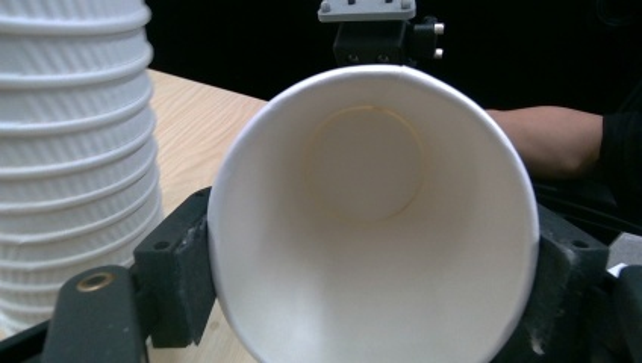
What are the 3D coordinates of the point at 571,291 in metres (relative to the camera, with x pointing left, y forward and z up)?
(-0.050, 0.065, -0.022)

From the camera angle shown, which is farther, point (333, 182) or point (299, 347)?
point (333, 182)

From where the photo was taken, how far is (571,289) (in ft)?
0.21

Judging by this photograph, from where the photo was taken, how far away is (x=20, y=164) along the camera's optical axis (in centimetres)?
10.5

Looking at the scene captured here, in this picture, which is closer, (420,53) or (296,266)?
(296,266)

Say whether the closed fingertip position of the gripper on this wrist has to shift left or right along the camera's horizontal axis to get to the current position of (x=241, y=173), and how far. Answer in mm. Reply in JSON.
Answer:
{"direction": "left", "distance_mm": 29}

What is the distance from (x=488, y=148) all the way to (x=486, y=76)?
1.45 meters

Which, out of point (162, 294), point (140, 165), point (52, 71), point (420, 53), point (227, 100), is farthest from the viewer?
point (227, 100)

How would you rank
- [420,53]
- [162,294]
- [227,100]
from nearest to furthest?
1. [162,294]
2. [420,53]
3. [227,100]

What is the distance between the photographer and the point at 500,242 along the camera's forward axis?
0.08 metres

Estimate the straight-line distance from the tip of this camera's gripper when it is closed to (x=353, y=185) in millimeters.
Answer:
12

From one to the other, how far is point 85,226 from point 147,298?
0.280 feet

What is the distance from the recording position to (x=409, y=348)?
87 millimetres

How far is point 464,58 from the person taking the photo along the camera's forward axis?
1.28 metres

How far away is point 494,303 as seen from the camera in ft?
0.26

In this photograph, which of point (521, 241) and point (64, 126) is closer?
point (521, 241)

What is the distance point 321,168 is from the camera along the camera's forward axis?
0.12 metres

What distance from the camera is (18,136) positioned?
101 mm

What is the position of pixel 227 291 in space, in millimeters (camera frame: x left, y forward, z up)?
(23, 81, -27)

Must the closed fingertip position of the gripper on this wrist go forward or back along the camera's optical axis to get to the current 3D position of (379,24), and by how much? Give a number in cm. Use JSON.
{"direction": "forward", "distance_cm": 7.8}

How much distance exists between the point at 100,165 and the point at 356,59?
15.2 centimetres

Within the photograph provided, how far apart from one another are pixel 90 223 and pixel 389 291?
0.386 ft

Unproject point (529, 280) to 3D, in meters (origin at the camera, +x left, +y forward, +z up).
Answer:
(-0.046, 0.073, -0.022)

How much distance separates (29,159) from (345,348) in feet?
0.38

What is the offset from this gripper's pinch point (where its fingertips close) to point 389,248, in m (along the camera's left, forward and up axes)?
(-0.015, 0.003, -0.016)

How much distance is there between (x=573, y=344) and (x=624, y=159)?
1.139 feet

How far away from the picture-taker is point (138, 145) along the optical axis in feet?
0.44
